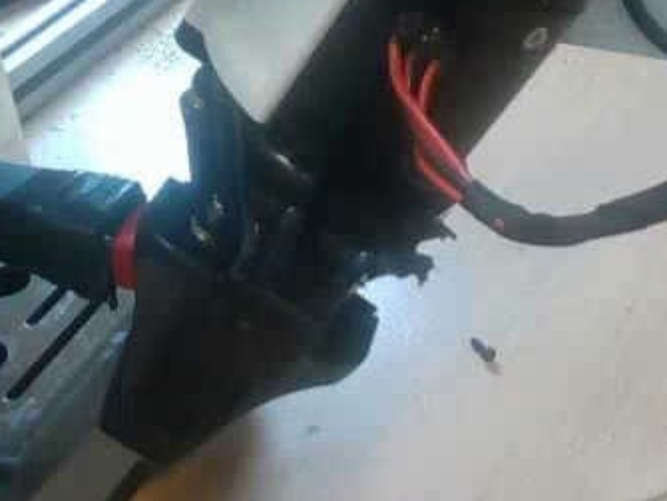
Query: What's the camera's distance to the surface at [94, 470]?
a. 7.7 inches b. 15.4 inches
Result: b
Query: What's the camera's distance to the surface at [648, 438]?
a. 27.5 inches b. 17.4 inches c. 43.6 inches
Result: b
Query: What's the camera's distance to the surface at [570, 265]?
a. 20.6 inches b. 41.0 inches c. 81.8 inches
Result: a
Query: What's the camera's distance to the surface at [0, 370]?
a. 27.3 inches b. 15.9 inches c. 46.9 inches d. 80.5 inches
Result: b
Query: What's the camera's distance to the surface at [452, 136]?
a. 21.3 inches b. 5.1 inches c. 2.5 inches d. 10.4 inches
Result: d
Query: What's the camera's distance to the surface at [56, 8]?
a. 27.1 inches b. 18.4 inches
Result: a
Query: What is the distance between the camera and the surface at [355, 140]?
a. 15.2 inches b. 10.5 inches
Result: b
